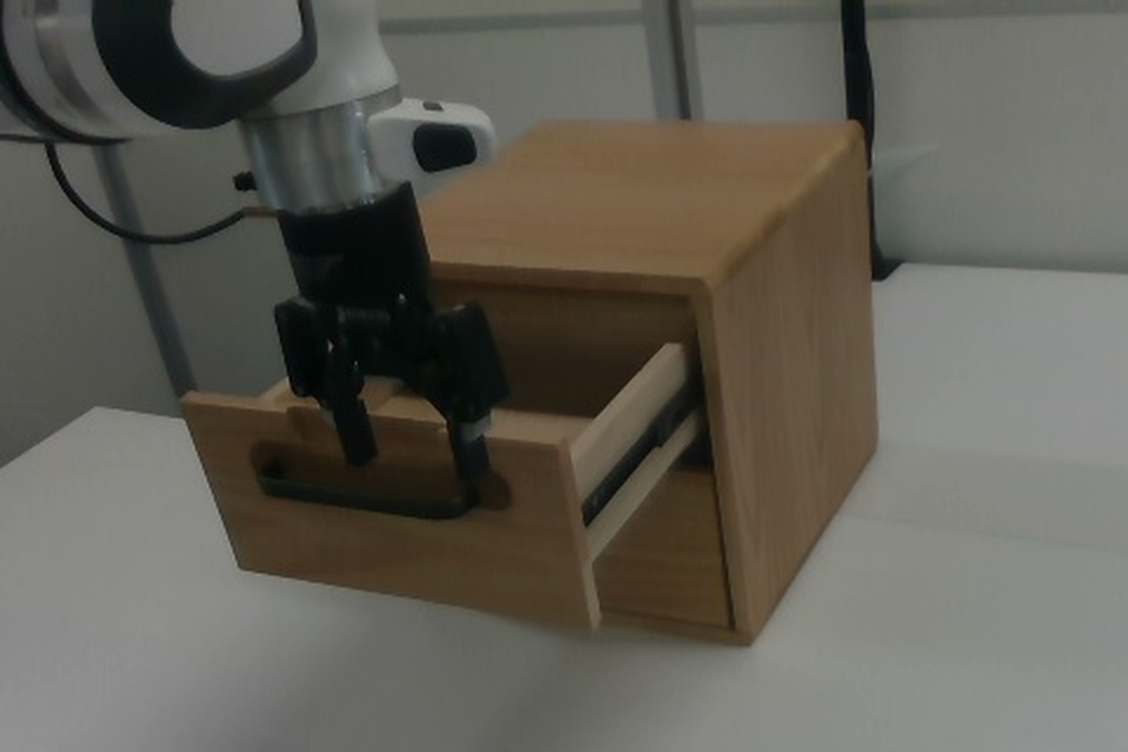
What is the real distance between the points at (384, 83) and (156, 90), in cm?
13.6
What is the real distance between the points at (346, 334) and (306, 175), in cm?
10.3
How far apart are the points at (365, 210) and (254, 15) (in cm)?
14.5
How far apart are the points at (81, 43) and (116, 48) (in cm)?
1.9
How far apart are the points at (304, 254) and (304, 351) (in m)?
0.09
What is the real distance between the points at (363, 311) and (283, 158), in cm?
10.0
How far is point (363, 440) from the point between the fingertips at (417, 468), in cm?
4.5
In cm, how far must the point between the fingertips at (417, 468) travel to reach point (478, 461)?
5.8
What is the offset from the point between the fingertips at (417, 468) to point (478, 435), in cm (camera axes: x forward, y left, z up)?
-4.2, -4.2, 1.6
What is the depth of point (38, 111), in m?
0.68
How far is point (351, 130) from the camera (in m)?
0.73
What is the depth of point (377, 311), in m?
0.80
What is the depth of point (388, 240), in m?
0.77
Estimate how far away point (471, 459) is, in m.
0.82
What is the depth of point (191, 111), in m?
0.65
